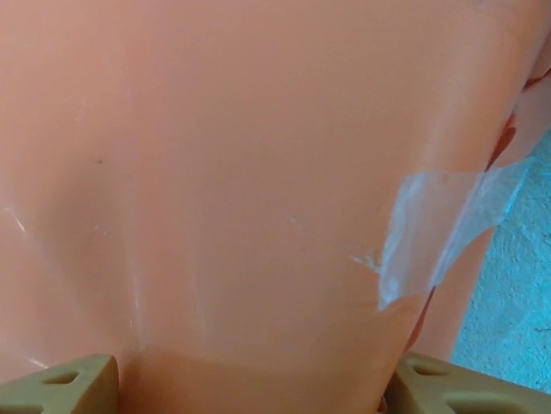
Less than 4 centimetres from the camera: is that where point [147, 204] is?
(A) No
(B) Yes
-> A
What's the depth of point [186, 302] in this frame?
(A) 8.3 centimetres
(B) 4.8 centimetres
-> A
Of point [354, 204] and point [105, 47], which has the smaller depth?
(A) point [105, 47]
(B) point [354, 204]
-> B
How far away from the viewer does point [478, 379] sit?
(A) 17.5 centimetres
(B) 7.8 centimetres
(C) 5.2 centimetres
(D) 11.7 centimetres
-> B
